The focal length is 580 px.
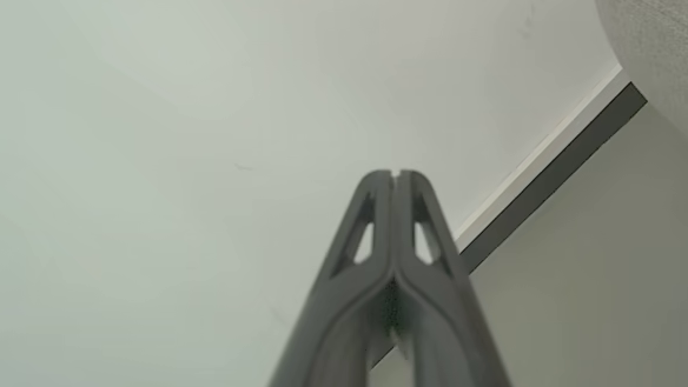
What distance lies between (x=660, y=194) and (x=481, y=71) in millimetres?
259

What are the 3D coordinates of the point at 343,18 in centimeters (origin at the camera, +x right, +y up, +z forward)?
(-0.2, 20.2, 65.3)

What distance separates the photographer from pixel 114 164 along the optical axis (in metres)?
0.757

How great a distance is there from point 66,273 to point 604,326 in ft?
2.357

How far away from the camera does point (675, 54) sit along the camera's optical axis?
0.296 meters

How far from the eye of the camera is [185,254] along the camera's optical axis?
2.764 feet

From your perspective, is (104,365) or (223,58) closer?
(223,58)

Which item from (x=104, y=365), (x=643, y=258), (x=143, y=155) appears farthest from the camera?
(x=104, y=365)

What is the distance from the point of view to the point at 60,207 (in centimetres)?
79.3

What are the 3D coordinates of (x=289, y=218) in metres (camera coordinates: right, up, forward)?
(-0.076, -0.033, 0.813)

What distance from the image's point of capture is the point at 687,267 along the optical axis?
22.65 inches

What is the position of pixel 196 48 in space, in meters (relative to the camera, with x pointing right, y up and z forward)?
(-0.171, 0.168, 0.672)

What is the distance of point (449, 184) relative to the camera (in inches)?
30.96

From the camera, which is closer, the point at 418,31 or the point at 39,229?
the point at 418,31

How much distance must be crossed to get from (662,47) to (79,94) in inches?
24.86

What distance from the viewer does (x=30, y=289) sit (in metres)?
0.871

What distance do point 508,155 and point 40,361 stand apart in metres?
0.783

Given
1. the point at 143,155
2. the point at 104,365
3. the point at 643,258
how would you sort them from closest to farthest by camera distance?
the point at 643,258
the point at 143,155
the point at 104,365

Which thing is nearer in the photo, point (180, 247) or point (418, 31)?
point (418, 31)

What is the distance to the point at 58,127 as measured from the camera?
2.382 feet

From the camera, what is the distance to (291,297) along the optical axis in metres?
0.895

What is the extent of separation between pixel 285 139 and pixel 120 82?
20.3 cm

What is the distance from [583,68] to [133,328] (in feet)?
2.471
